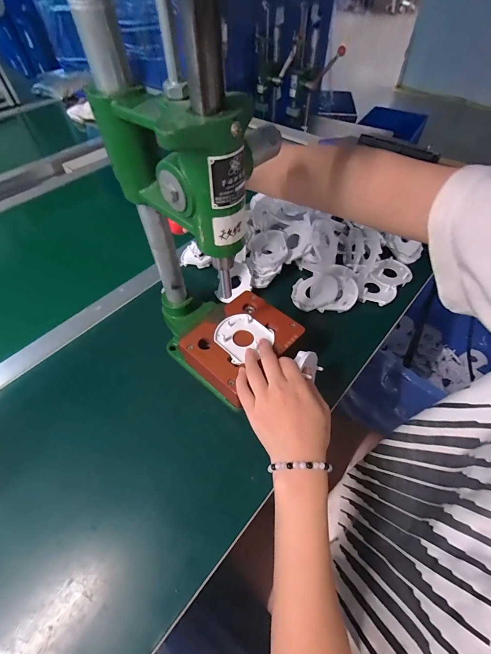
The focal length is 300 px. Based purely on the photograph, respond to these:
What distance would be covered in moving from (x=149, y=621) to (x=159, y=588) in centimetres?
3.2

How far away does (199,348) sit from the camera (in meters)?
0.344

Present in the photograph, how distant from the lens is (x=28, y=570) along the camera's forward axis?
0.918 feet

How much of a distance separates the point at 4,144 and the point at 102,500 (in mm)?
1398

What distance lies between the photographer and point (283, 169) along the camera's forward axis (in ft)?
1.091

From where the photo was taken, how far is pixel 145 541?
0.320 metres

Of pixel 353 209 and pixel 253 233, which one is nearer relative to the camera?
pixel 353 209

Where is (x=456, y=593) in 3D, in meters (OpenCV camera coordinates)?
(0.133, 0.168, 0.172)

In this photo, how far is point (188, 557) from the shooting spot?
0.321m

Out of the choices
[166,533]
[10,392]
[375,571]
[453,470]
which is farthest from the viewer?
[10,392]

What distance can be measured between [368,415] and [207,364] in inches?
21.45

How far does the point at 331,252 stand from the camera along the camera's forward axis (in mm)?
516

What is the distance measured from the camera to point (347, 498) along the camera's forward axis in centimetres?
41.0

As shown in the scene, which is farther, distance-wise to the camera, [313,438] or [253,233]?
[253,233]

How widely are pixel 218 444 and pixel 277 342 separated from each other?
8.90 inches

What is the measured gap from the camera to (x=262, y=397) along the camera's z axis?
28.6cm

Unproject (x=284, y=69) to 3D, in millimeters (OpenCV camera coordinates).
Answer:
(175, -1096, 1343)

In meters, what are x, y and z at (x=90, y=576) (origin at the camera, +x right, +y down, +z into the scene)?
(-0.147, 0.240, 0.269)

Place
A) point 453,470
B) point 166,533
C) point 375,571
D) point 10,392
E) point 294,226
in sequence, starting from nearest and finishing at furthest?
point 453,470 → point 375,571 → point 166,533 → point 10,392 → point 294,226

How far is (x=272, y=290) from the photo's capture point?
0.495m

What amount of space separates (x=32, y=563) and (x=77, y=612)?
0.259 feet

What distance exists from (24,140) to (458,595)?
1.673 metres

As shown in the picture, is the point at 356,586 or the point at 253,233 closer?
the point at 356,586
